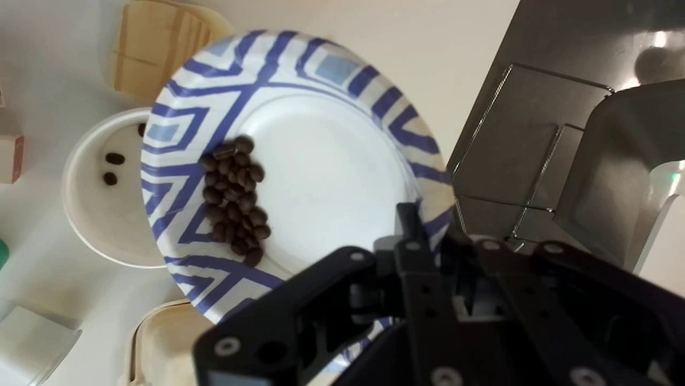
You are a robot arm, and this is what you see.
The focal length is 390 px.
Measured from the camera, the coffee cup at [106, 209] is 25.5 cm away.
In the real scene, the coffee cup at [106, 209] and the bowl at [326, 177] are separated by 15.5 cm, point to point.
In this photo, of the surface at [639, 82] and the bowl at [326, 177], the more distant one is the surface at [639, 82].
From the lens, the surface at [238, 218] is about 21.7 cm away.
Going straight from the surface at [238, 218] to the surface at [191, 168] covers 3.6 cm.
The z-distance from the camera to the surface at [191, 168] is 20.5 cm.
Along the camera's viewing axis, the surface at [10, 358] is 26.3 cm out.
